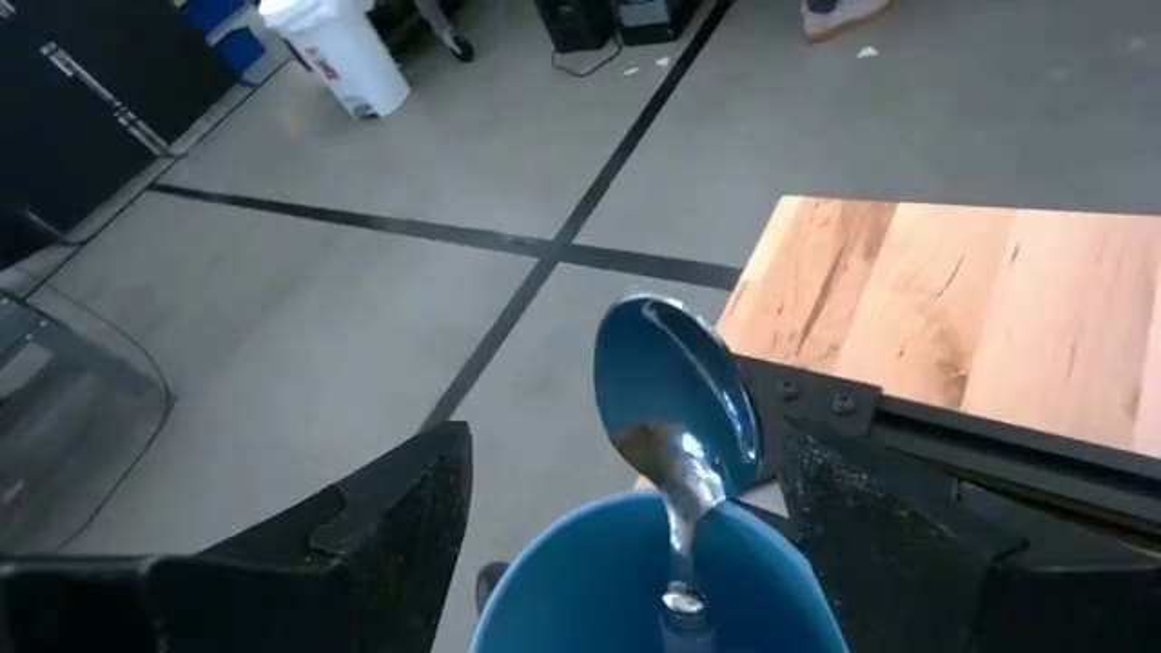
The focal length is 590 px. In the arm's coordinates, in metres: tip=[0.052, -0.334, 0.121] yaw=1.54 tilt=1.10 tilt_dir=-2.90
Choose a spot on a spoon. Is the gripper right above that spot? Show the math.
Spoon: pixel (675, 392)
Spot straight below the gripper: (669, 470)
Error right in the picture ~ 0.007 m
Error up in the picture ~ 0.011 m
Picture right, in the arm's axes = (cos(yaw), sin(yaw)) = (cos(1.54), sin(1.54)) = (0.031, 1.000)
Picture up, in the arm's axes = (-sin(yaw), cos(yaw)) = (-1.000, 0.031)
Move = error right * picture right + error up * picture up = 0.007 * (0.031, 1.000) + 0.011 * (-1.000, 0.031) = (-0.011, 0.007) m
Goal = tip + move = (0.052, -0.334) + (-0.011, 0.007) = (0.041, -0.327) m
Distance to move = sqrt((-0.011)**2 + 0.007**2) = 0.013 m
Lined up (within 0.02 m)? 0.013 < 0.02, so yes
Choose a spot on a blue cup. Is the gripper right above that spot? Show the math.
Blue cup: pixel (599, 581)
Spot straight below the gripper: (669, 470)
Error right in the picture ~ -0.029 m
Error up in the picture ~ -0.012 m
Picture right, in the arm's axes = (cos(yaw), sin(yaw)) = (cos(1.54), sin(1.54)) = (0.031, 1.000)
Picture up, in the arm's axes = (-sin(yaw), cos(yaw)) = (-1.000, 0.031)
Move = error right * picture right + error up * picture up = -0.029 * (0.031, 1.000) + (-0.012) * (-1.000, 0.031) = (0.011, -0.029) m
Goal = tip + move = (0.052, -0.334) + (0.011, -0.029) = (0.063, -0.363) m
Distance to move = sqrt(0.011**2 + (-0.029)**2) = 0.031 m
Lined up (within 0.02 m)? 0.031 >= 0.02, so no
